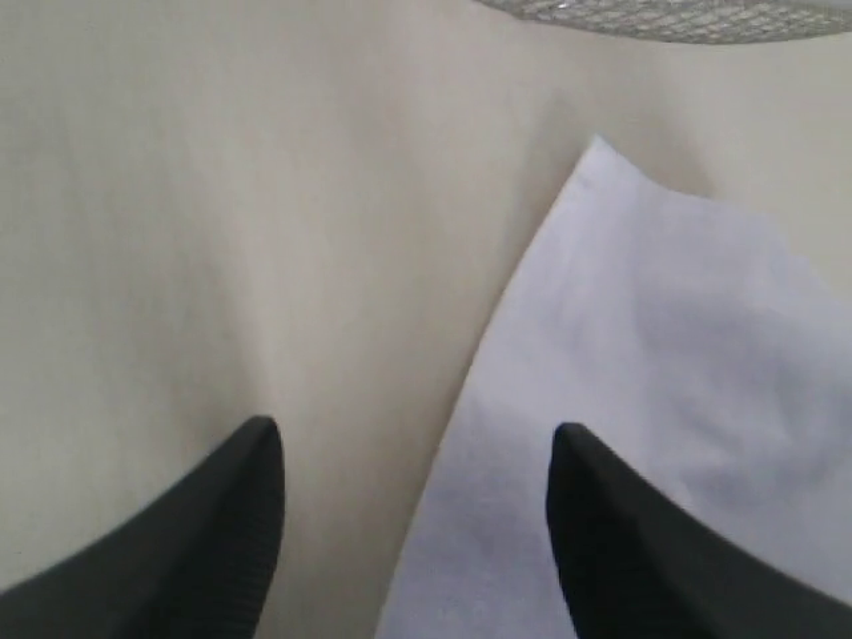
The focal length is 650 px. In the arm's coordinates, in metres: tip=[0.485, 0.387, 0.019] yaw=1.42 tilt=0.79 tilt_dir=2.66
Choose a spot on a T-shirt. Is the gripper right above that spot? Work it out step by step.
T-shirt: pixel (664, 401)
Spot straight below the gripper: (391, 476)
Gap right in the picture ≈ 0.071 m
Gap up in the picture ≈ 0.022 m
Picture right, in the arm's axes = (cos(yaw), sin(yaw)) = (cos(1.42), sin(1.42)) = (0.150, 0.989)
Picture up, in the arm's axes = (-sin(yaw), cos(yaw)) = (-0.989, 0.150)
Move = gap right × picture right + gap up × picture up = 0.071 × (0.150, 0.989) + 0.022 × (-0.989, 0.150) = (-0.011, 0.074) m
Target = tip + move = (0.485, 0.387) + (-0.011, 0.074) = (0.474, 0.461) m
Length of the move = √((-0.011)² + 0.074²) = 0.075 m
Lined up (within 0.02 m)? 0.075 ≥ 0.02, so no
